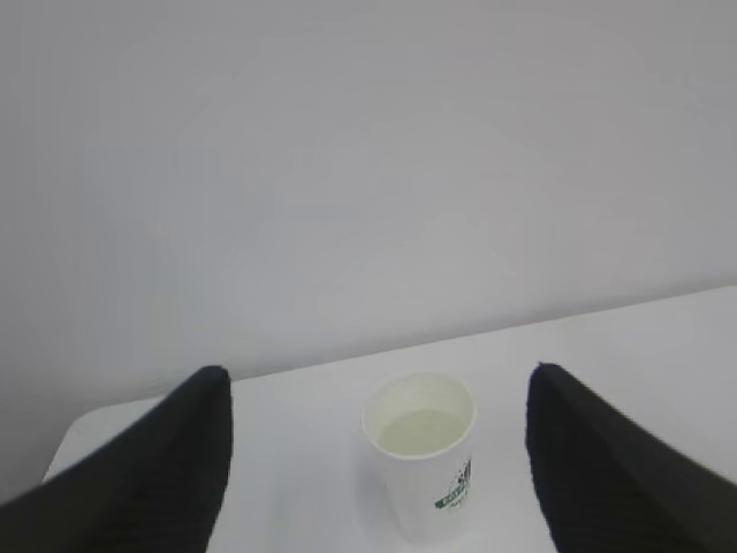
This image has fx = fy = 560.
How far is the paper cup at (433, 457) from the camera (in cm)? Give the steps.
True span ~ 12.1 cm
Endpoints: (404, 377), (459, 528)
Apparent span = sqrt((459 - 404)**2 + (528 - 377)**2) = 161 px
Depth = focal length * true span / apparent span = 560 * 12.1 / 161 = 42.1 cm
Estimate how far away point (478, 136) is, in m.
0.559
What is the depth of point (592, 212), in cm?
62.1
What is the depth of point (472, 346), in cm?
65.0
